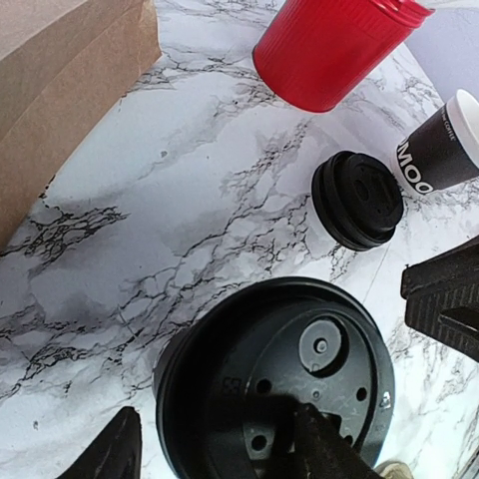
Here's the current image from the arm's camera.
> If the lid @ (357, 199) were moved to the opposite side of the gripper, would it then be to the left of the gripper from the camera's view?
yes
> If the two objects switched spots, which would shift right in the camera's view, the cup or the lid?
the lid
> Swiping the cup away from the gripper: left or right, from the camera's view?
right
